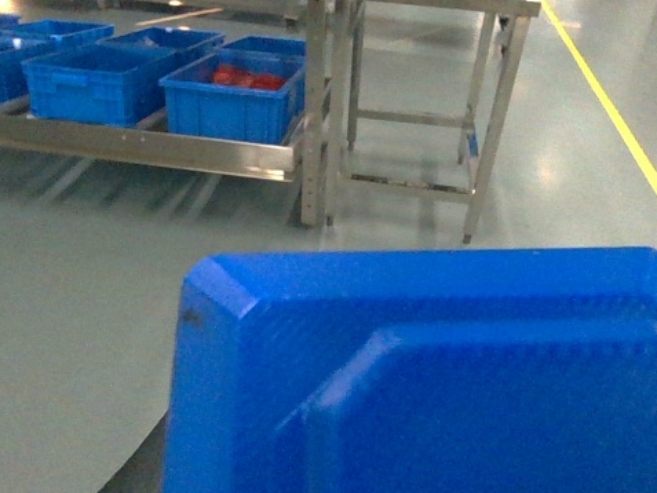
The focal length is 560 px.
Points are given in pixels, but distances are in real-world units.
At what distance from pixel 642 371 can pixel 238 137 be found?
1.613 metres

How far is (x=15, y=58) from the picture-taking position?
178.1 cm

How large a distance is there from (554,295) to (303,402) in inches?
1.53

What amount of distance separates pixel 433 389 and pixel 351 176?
1.770 metres

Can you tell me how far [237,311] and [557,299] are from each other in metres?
0.045

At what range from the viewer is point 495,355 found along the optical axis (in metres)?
0.061

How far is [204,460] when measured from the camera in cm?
7.5

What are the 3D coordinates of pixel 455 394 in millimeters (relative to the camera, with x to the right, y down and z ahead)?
(13, 16, 59)

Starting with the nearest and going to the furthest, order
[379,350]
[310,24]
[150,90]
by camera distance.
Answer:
[379,350] < [310,24] < [150,90]

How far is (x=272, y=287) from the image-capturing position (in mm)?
78

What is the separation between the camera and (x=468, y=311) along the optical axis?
7.7cm

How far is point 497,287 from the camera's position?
0.080 metres

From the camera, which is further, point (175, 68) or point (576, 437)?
point (175, 68)

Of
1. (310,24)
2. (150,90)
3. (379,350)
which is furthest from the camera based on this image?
(150,90)

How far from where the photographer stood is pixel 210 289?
79mm

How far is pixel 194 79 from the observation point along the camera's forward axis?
1.748 metres

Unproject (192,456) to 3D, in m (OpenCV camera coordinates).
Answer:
(-0.019, 0.029, 0.078)

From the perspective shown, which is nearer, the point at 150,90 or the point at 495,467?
the point at 495,467

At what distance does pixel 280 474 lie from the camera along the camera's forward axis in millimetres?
69

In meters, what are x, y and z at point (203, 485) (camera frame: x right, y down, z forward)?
(-0.016, 0.031, 0.074)

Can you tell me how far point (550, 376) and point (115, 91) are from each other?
175.4 centimetres

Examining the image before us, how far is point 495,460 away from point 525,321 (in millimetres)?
17

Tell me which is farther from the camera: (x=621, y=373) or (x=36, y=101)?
(x=36, y=101)
